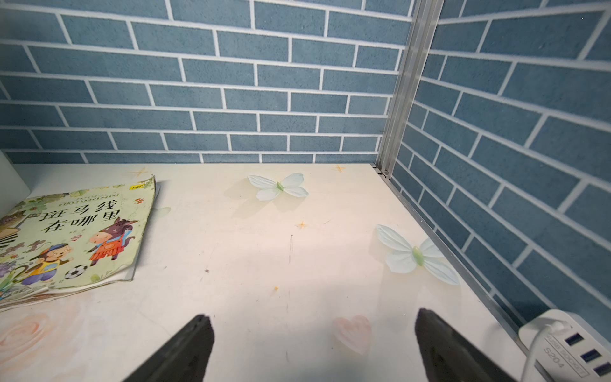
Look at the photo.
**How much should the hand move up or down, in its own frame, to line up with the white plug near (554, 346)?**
down 123 mm

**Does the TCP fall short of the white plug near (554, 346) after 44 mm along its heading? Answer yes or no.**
yes

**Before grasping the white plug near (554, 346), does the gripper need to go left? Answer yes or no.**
no

